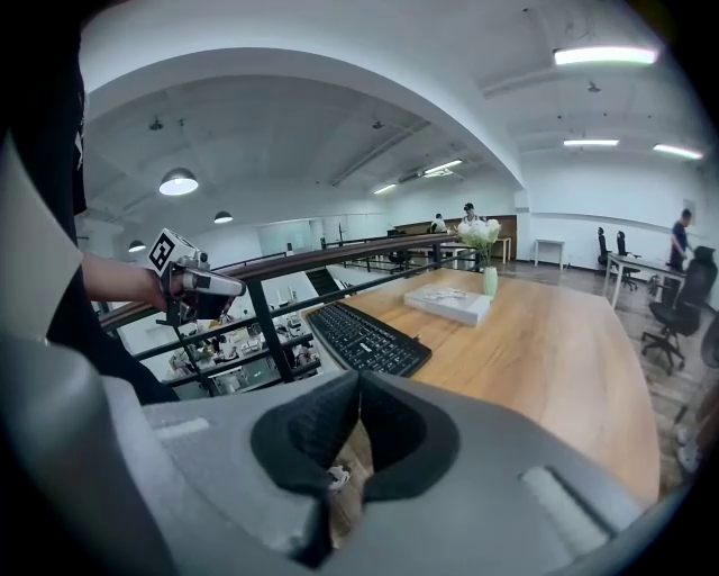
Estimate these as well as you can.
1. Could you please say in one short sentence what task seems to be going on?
Someone seems to be using hand-held grippers to handle or arrange items on a wooden desk.
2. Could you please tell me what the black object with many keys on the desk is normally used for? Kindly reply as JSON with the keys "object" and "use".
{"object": "keyboard", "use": "typing text and commands into a computer"}
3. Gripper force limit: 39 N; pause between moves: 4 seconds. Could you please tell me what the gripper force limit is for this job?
The gripper force limit for this job is 39 N.
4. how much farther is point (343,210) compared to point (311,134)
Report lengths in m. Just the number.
3.05
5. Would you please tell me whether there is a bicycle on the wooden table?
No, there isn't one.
